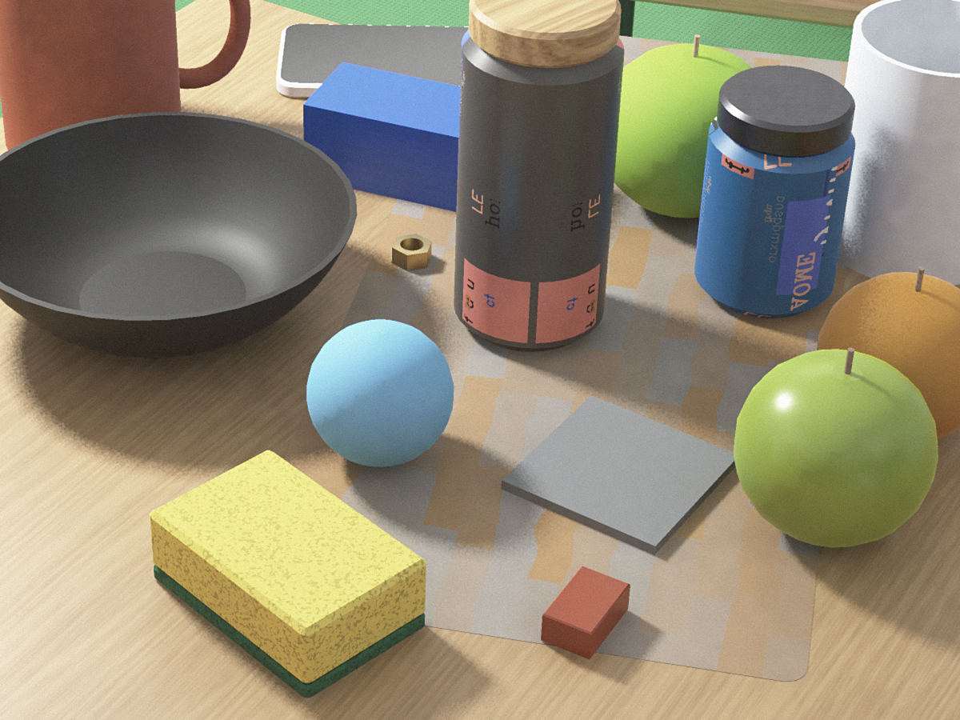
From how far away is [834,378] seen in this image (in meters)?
0.772

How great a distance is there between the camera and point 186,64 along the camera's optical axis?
110.0 cm

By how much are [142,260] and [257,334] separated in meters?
0.073

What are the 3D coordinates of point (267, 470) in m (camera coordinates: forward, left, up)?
(0.778, 0.077, -0.040)

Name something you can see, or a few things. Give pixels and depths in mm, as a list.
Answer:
- nut (411, 252): 944 mm

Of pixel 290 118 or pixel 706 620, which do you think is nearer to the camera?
pixel 706 620

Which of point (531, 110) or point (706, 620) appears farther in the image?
point (531, 110)

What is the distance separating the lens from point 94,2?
95.2 cm

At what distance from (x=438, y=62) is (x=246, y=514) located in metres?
0.398

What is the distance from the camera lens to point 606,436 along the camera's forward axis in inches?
33.30

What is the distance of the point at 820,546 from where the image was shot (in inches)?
31.57

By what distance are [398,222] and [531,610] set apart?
269 millimetres

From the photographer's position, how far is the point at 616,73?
836 mm

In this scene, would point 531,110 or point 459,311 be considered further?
point 459,311

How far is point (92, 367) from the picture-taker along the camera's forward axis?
880 millimetres

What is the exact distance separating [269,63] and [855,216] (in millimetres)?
329

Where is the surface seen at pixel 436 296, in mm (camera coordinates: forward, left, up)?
(931, 19, 28)

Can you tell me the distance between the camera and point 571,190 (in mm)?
850
